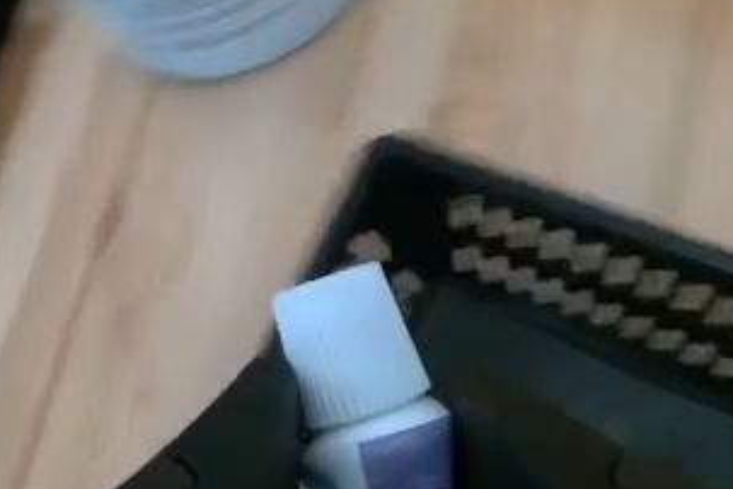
[request] Jaw opening for the white cap at (347, 340)? Tell me briefly.
[reply] In reality, the white cap at (347, 340) is 1.5 centimetres wide.
[request] I want to know how far the white cap at (347, 340) is from the camera. Tell me briefly.
[reply] Along the camera's viewing axis, the white cap at (347, 340) is 9.8 centimetres out.
